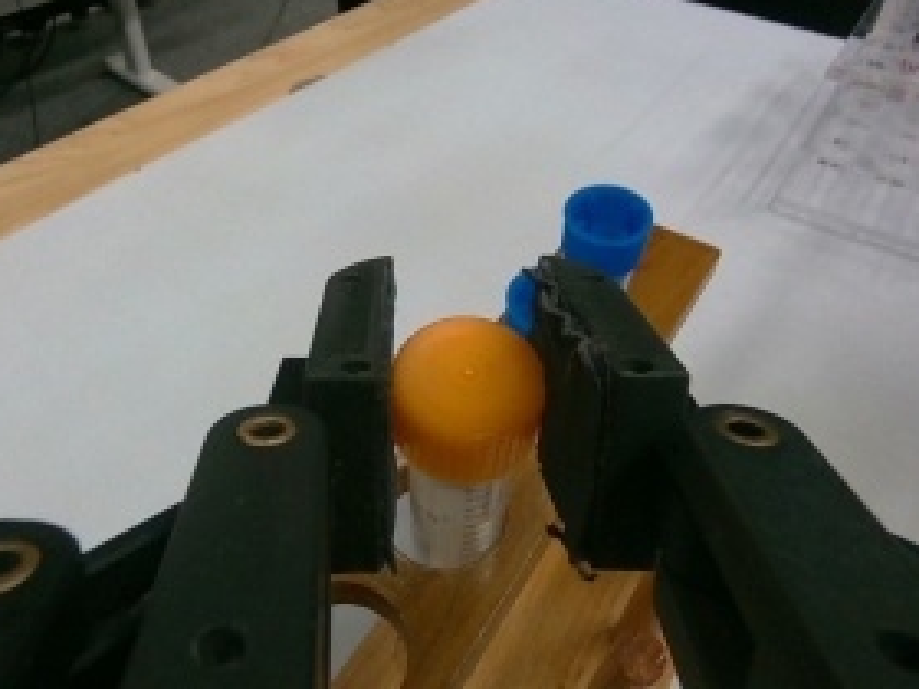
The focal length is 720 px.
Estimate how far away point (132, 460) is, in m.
0.24
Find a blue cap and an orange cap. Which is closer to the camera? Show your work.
Blue cap: pixel (608, 214), depth ~ 13.7 cm
Orange cap: pixel (467, 369), depth ~ 8.3 cm
Depths: 8.3 < 13.7
Closer: orange cap
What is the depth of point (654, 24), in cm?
50.3
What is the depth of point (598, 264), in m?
0.13
